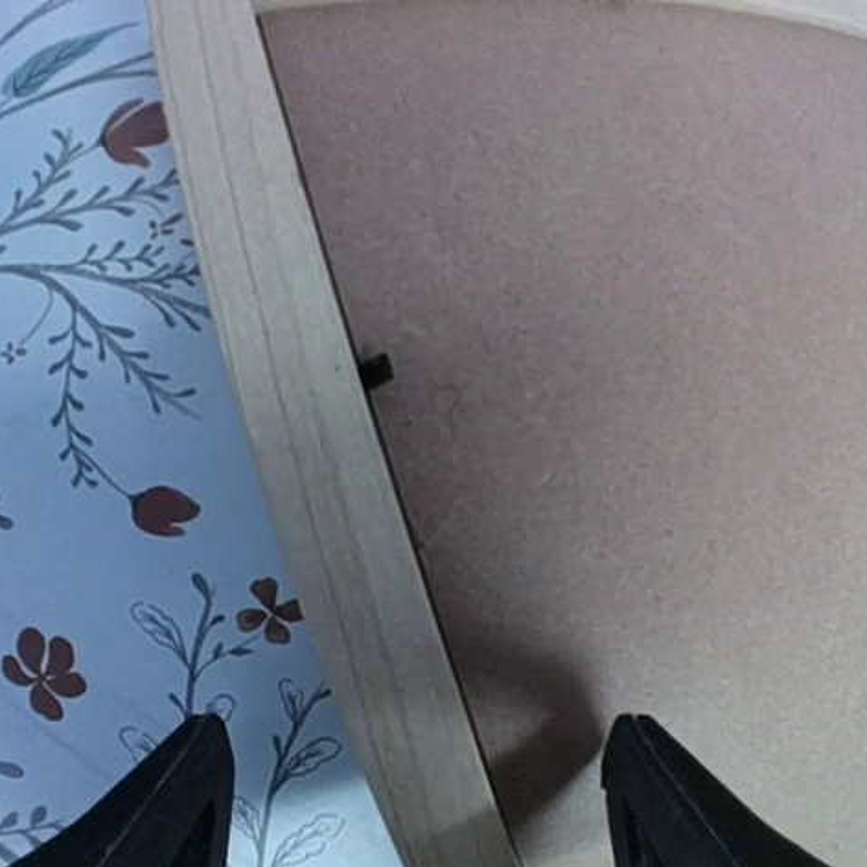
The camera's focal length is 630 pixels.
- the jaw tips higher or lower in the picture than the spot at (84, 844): Higher.
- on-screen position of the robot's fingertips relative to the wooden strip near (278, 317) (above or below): Below.
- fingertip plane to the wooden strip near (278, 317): 27 mm.
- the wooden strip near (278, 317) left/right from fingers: Left: 21 mm.
